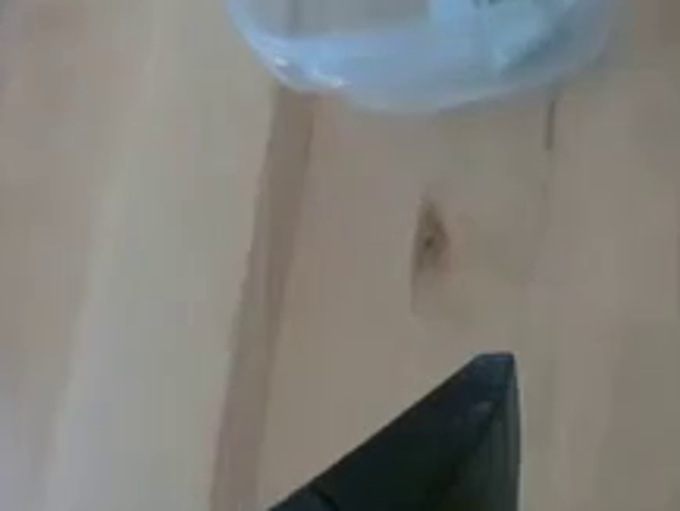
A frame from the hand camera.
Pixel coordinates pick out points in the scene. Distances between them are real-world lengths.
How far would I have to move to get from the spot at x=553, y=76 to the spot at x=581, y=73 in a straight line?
7 mm

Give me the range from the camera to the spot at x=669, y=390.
207 mm

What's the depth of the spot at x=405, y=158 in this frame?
252 mm

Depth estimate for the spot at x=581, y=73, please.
239 mm

